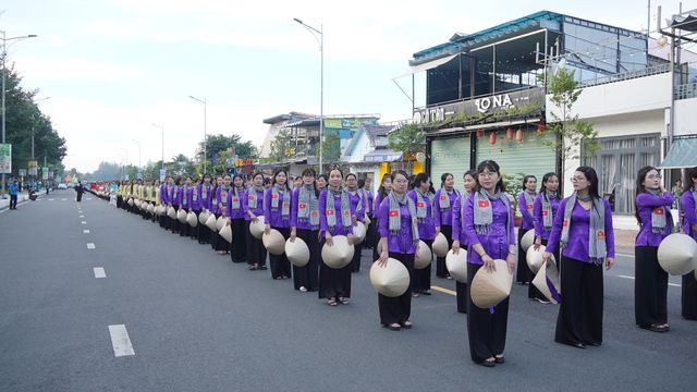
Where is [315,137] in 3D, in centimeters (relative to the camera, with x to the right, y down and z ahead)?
(-332, -583, 6062)

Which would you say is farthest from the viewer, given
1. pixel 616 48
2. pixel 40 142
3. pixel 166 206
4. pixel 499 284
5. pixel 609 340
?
pixel 40 142

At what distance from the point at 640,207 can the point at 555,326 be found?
6.00ft

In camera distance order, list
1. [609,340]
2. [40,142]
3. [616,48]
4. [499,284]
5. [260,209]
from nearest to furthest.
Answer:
[499,284]
[609,340]
[260,209]
[616,48]
[40,142]

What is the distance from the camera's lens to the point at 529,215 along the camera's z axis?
9664 millimetres

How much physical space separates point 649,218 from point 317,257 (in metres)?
4.60

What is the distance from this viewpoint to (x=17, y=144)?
2386 inches

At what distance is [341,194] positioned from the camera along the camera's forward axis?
26.9ft

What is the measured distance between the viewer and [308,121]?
61.4 meters

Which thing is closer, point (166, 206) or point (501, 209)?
point (501, 209)

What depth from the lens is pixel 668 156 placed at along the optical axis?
18.6 metres

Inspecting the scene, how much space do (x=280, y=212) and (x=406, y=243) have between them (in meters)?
3.98

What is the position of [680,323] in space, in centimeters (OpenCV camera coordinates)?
(397, 153, 725)

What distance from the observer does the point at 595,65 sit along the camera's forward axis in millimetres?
24594

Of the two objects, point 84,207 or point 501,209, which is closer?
point 501,209

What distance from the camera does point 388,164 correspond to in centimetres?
3969

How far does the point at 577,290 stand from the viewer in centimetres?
618

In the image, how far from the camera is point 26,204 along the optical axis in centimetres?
4362

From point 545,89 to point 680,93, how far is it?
578 centimetres

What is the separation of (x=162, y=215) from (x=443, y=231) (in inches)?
556

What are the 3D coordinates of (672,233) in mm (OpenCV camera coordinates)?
(3843, 446, 7191)

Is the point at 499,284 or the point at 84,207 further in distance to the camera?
the point at 84,207

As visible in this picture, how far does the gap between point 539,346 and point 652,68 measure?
17147 mm
